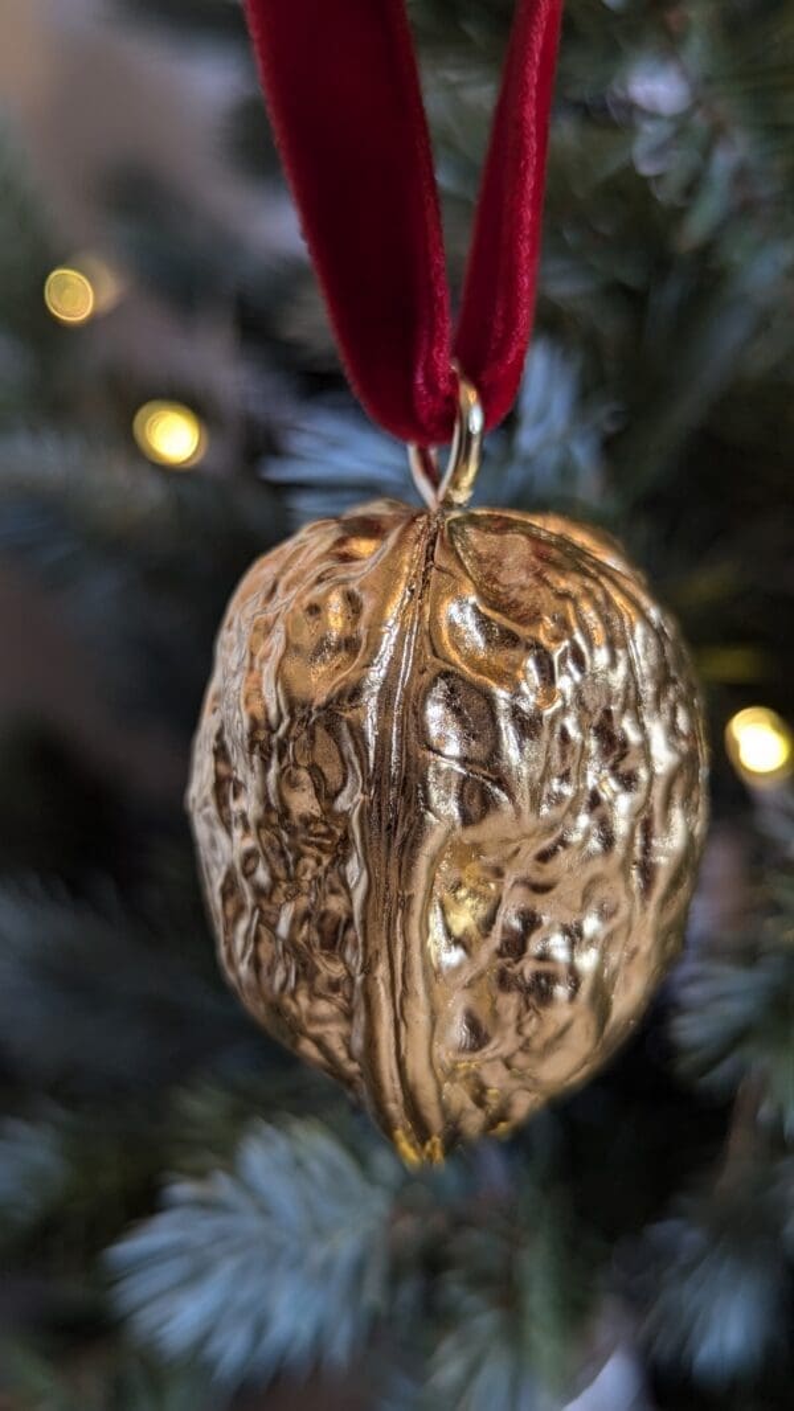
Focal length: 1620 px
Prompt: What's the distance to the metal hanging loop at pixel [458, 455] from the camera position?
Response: Looks like 10.9 centimeters.

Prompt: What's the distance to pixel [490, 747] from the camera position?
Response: Looks like 10.1 centimeters.

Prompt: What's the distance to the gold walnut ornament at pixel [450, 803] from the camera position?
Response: Looks like 10.1 centimeters.

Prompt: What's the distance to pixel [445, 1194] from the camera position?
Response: Looks like 14.4 centimeters.

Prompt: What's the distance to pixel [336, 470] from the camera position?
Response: Looks like 14.4 centimeters.

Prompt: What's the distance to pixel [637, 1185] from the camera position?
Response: Looks like 15.4 centimeters.

